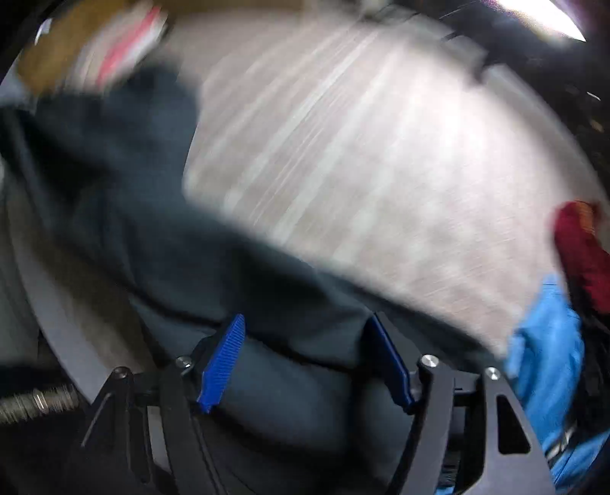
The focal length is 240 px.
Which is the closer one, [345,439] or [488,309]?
[345,439]

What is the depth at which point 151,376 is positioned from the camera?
0.066m

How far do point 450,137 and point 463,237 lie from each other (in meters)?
0.102

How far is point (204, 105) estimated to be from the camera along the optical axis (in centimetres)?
17.8

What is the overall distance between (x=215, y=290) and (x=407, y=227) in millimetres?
129

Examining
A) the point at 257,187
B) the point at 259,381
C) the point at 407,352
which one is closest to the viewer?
the point at 407,352

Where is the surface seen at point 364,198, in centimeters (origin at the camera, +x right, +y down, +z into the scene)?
(4.1, -3.9, 15.5)

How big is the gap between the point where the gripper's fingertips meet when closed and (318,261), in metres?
0.037

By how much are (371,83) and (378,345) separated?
0.237 m

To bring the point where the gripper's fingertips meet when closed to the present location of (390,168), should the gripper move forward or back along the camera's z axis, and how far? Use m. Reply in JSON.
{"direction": "forward", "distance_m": 0.032}

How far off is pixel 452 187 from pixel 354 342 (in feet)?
0.478

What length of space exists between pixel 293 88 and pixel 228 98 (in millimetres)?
63

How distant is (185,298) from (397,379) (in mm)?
115

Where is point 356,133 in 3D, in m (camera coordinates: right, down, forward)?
(0.042, -0.099, 0.169)

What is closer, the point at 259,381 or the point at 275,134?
the point at 259,381

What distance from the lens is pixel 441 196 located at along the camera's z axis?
156 mm

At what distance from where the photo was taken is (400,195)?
0.512ft

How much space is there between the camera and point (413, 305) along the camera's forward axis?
0.446 feet

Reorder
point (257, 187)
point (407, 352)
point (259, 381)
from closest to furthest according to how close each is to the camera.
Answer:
point (407, 352)
point (259, 381)
point (257, 187)

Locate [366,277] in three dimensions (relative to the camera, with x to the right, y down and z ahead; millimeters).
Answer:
(38, 14, 142)

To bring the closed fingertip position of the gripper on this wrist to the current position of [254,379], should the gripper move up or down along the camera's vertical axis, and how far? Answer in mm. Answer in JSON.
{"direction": "down", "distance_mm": 30}

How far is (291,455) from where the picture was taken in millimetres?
102

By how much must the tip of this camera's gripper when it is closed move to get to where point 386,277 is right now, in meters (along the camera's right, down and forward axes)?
(0.050, -0.022, 0.013)

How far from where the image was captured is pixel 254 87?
7.25 inches

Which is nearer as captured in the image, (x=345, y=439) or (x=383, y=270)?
(x=345, y=439)

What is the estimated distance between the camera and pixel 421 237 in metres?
0.149

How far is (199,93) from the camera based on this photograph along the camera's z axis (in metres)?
0.183
